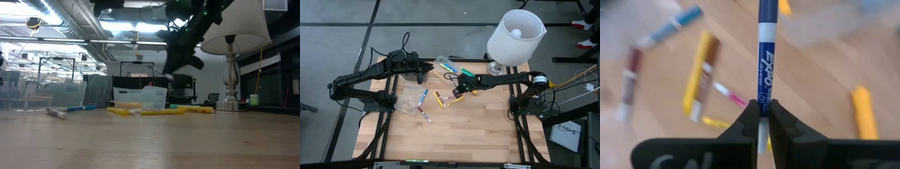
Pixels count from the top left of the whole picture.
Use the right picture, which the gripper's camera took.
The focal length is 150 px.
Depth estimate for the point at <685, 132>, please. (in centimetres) 24.0 centimetres
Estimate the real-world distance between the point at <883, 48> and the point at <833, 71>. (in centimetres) 6.6 centimetres
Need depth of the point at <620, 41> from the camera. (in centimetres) 31.6 centimetres
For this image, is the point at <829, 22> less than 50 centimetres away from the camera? yes
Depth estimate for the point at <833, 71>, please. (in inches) 7.9 inches
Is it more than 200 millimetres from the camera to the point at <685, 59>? yes
